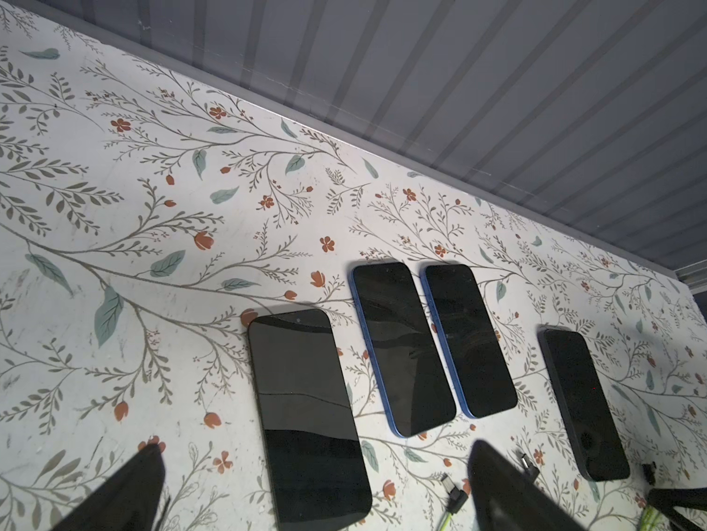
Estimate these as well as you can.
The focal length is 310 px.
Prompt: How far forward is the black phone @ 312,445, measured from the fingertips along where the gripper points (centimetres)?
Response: about 8.9 centimetres

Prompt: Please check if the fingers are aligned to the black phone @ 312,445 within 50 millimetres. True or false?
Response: false

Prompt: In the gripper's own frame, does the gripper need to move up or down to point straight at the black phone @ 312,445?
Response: down

